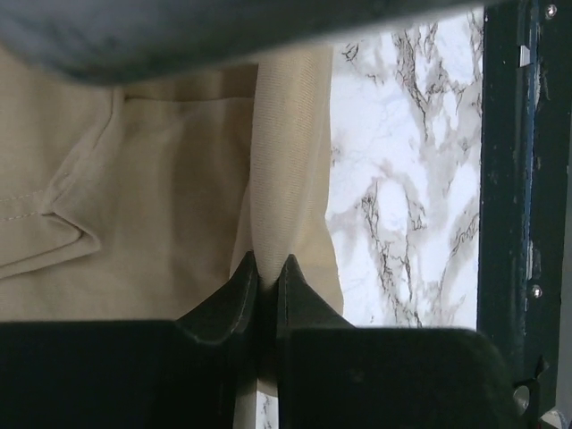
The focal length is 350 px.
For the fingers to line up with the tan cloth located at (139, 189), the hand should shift 2.3 inches left.
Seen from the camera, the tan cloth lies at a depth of 6.0 inches.
